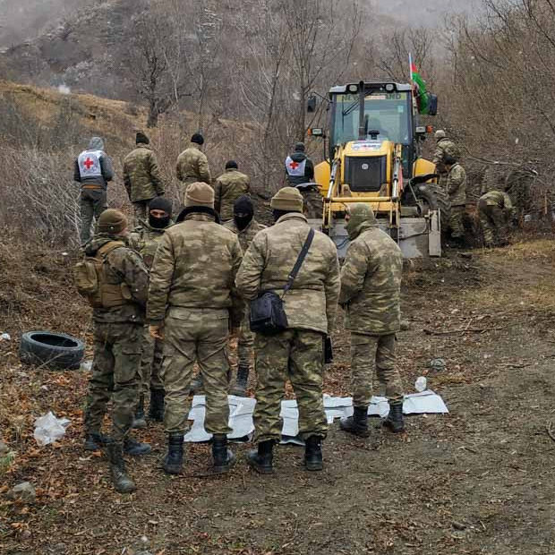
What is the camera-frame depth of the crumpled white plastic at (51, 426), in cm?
640.6
